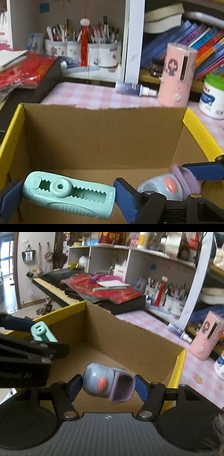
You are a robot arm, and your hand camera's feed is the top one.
Please tell me the depth of the point at (207,135) as seen from the camera. [millimetres] Use a full sentence. Answer: From the look of it, the point at (207,135) is 241 mm from the camera.
How far off is the point at (151,12) from whoever took this picture in millimetres? Use a full sentence. Answer: The distance from the camera to the point at (151,12) is 574 mm.
distance from camera to the open cardboard box at (97,139) in millimetres? Use a full sentence. Answer: The open cardboard box at (97,139) lies at roughly 292 mm from the camera.
Please compare the point at (134,174) and the point at (212,30) and say which is nearer to the camera. Use a full sentence. Answer: From the camera's viewpoint, the closer of the point at (134,174) and the point at (212,30) is the point at (134,174).
